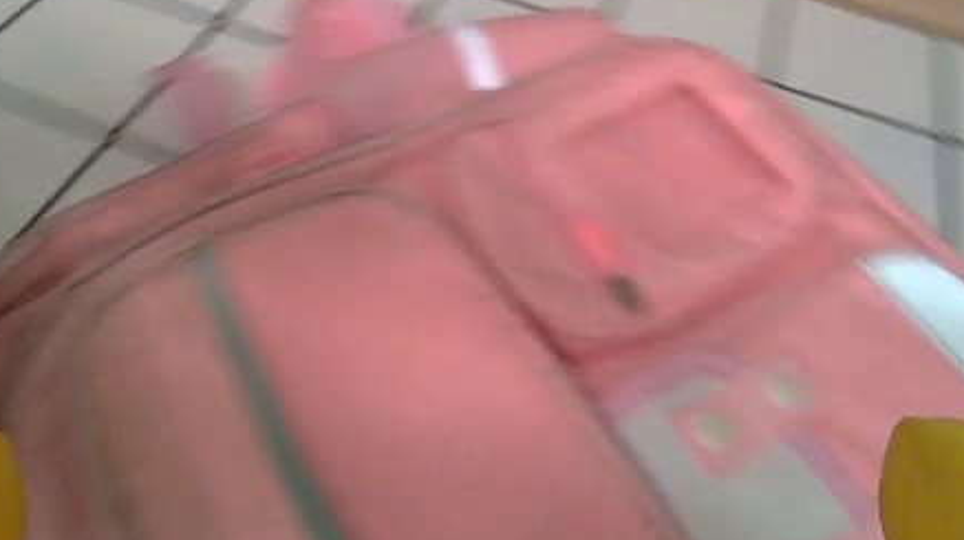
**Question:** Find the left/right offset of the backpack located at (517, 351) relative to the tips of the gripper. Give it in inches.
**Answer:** I'd say 1.1 inches right.

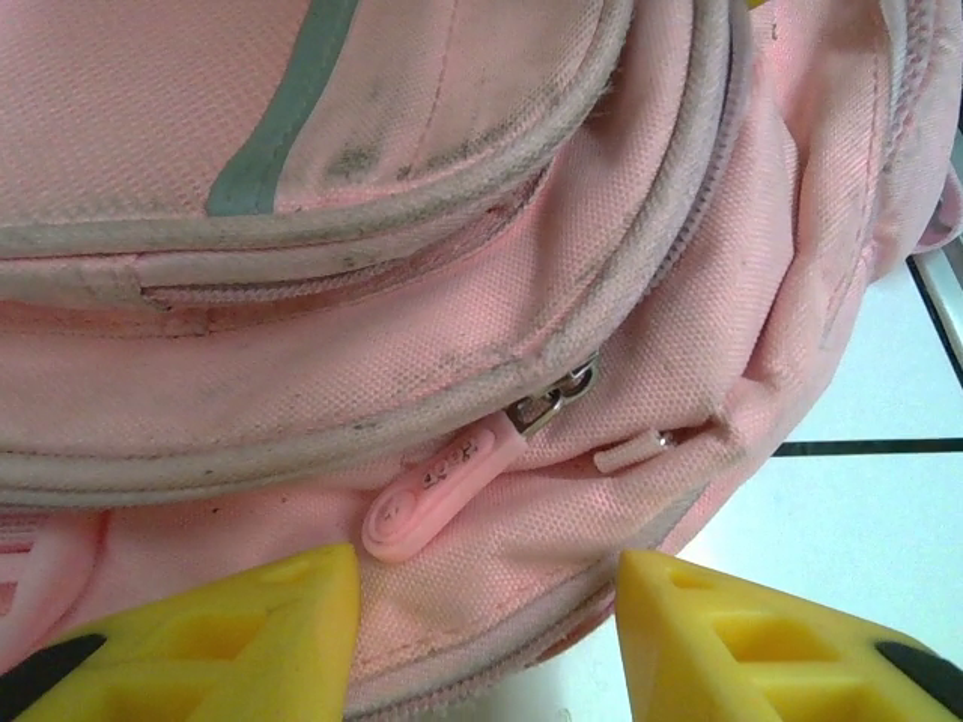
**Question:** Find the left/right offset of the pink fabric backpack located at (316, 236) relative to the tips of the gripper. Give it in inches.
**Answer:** I'd say 0.9 inches left.

